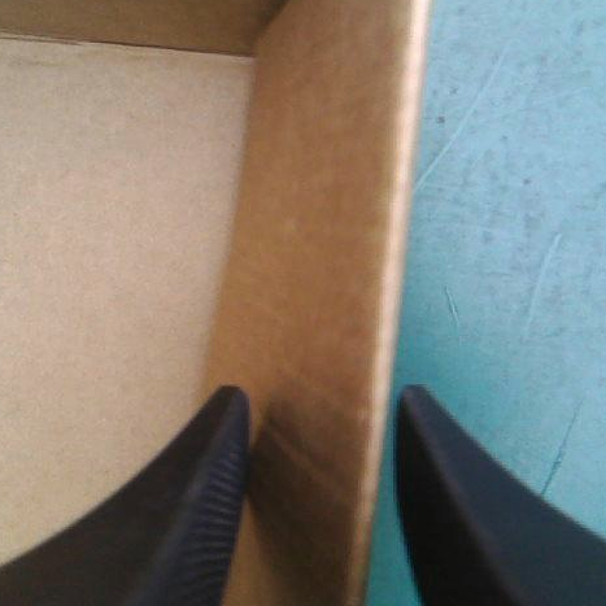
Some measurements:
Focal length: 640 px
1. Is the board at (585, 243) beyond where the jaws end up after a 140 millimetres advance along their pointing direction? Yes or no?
No.
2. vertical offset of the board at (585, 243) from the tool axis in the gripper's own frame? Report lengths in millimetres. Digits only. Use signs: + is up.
12
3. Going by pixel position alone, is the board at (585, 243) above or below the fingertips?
Above.
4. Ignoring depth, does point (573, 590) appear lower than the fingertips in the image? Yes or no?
Yes.
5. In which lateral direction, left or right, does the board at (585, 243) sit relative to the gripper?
right
